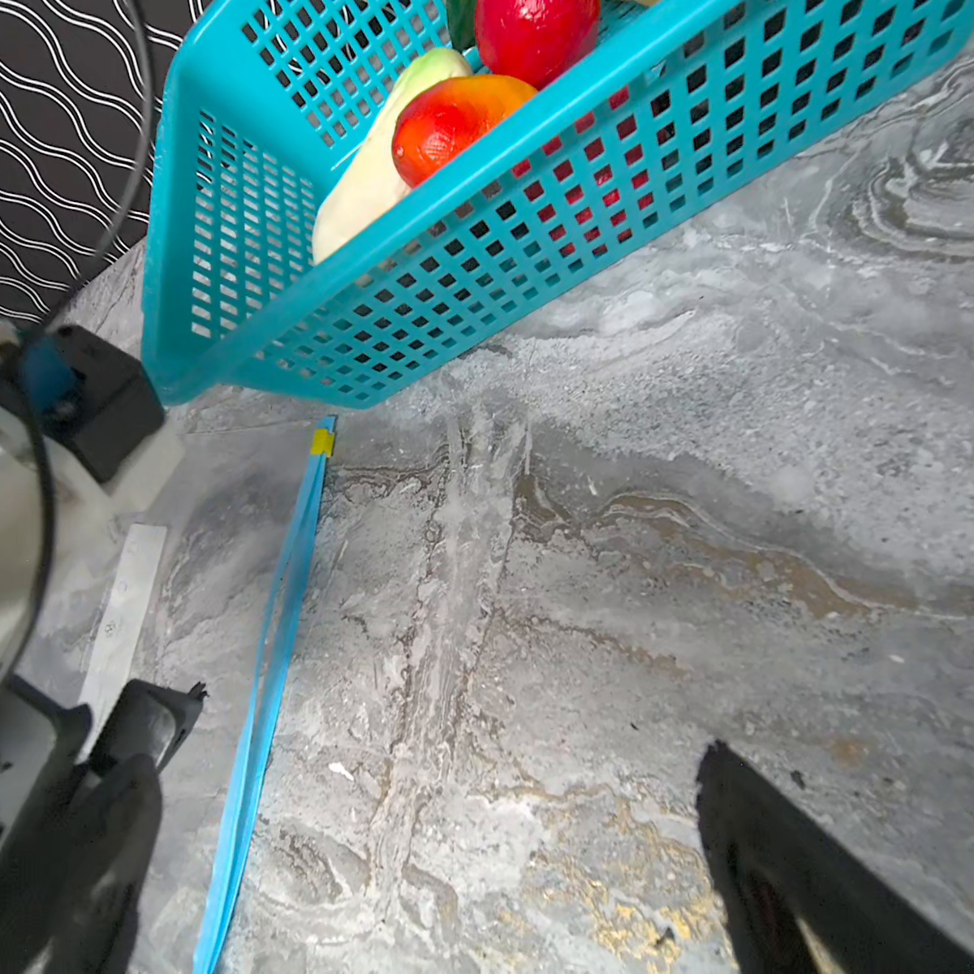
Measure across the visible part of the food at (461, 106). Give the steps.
Real span ≈ 6.0 cm
Edge pixels: (392, 159), (503, 75)
Apparent span = √((503 − 392)² + (159 − 75)²) = 139 px
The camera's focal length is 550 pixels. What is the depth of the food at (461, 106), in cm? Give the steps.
Depth = focal length × real span ÷ apparent span = 550 × 6.0 ÷ 139 = 23.7 cm
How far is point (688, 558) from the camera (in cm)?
19.1
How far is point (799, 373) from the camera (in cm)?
18.9
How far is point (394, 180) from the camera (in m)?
0.28
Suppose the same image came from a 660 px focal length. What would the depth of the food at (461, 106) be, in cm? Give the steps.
Depth = focal length × real span ÷ apparent span = 660 × 6.0 ÷ 139 = 28.5 cm
